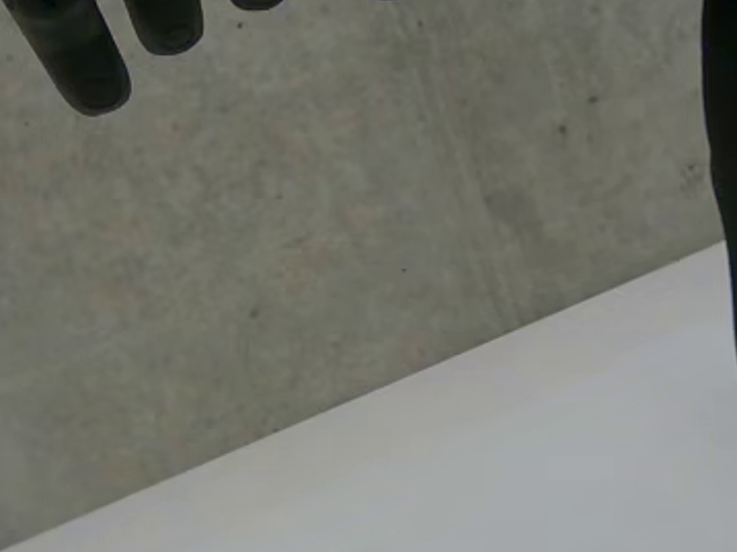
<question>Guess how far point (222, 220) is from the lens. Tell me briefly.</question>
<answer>About 65.6 cm.</answer>
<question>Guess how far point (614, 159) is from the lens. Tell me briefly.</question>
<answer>About 72.0 cm.</answer>
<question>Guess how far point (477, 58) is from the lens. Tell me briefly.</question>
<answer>About 68.7 cm.</answer>
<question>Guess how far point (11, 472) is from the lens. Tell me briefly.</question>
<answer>About 64.2 cm.</answer>
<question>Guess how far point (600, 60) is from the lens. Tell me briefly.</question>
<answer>About 70.9 cm.</answer>
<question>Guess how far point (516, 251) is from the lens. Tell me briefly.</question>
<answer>About 70.9 cm.</answer>
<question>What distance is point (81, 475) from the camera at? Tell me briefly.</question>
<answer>That's 65.2 cm.</answer>
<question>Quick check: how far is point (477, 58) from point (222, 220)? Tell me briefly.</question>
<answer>Estimated: 25.4 cm.</answer>
